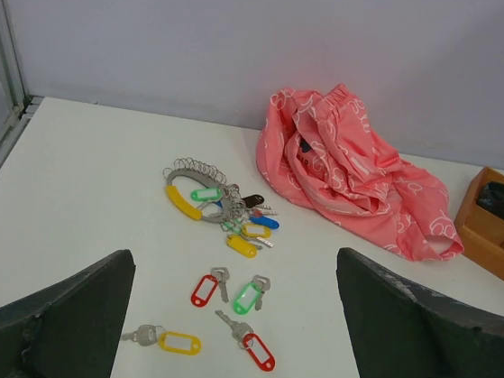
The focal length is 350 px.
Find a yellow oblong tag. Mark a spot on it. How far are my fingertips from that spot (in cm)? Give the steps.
Where the fingertips would meet: pixel (233, 256), depth ≈ 14.9 cm
Yellow oblong tag: pixel (174, 342), depth ≈ 39.8 cm
Forward = object depth − fingertip depth = 39.8 − 14.9 = 24.9 cm
Right of the fingertips ≈ -7.1 cm
Down from the fingertips ≈ 13.1 cm
Straight-line distance = √(forward² + right² + down²) = √(24.9² + (-7.1)² + 13.1²) = 29.0 cm
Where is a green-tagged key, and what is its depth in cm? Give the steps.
Position in the image: (202, 195)
Edge pixels: (190, 195), (221, 193)
Apparent size = √((221 − 190)² + (195 − 193)²) = 31 px
Physical size ≈ 5.0 cm
Depth = focal length × physical size / apparent size = 350 × 5.0 / 31 = 56.5 cm
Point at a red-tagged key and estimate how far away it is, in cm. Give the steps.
Position in the image: (208, 283)
Edge pixels: (195, 305), (212, 276)
Apparent size = √((212 − 195)² + (305 − 276)²) = 34 px
Physical size ≈ 4.4 cm
Depth = focal length × physical size / apparent size = 350 × 4.4 / 34 = 45.3 cm
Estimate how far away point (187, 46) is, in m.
0.62
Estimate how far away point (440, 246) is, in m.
0.56
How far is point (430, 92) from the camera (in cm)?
70.9
